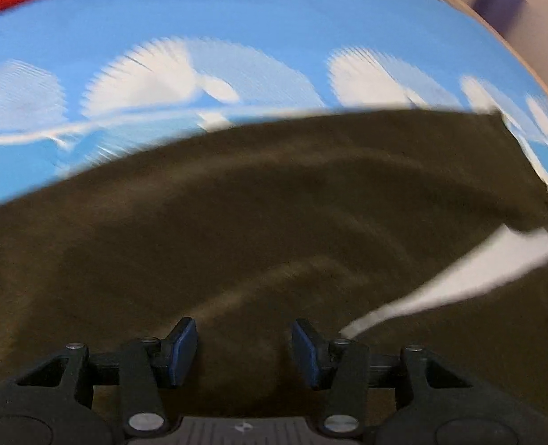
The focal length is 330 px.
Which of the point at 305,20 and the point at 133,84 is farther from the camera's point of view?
the point at 305,20

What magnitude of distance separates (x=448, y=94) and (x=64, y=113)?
1.960 ft

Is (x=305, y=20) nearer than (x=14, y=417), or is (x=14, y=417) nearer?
(x=14, y=417)

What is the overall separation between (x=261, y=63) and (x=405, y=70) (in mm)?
265

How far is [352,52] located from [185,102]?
1.012 ft

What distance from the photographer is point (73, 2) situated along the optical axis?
0.450 m

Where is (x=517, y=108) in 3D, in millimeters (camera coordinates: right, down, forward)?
(574, -277, 588)

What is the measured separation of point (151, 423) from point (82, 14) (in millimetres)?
641

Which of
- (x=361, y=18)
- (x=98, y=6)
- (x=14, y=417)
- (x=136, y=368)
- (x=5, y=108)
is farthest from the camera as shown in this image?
(x=361, y=18)

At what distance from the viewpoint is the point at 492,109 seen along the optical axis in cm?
53.0

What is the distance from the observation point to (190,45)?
42.1cm

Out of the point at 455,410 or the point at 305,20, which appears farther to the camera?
the point at 305,20

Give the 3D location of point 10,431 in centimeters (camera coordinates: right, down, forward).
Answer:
(-5.2, 4.1, 4.0)

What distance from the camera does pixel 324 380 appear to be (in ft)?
0.307

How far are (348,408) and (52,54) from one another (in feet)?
1.802

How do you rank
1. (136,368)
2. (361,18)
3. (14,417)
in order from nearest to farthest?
(14,417) → (136,368) → (361,18)

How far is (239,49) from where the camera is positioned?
437mm

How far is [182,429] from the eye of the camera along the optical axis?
5.6 centimetres

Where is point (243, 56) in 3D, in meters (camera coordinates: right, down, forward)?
(-0.040, -0.236, 0.429)

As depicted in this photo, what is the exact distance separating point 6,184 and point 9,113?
4.85 inches

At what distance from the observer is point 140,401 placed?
0.063 meters

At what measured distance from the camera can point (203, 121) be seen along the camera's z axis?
35.1cm

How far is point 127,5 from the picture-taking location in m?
0.462
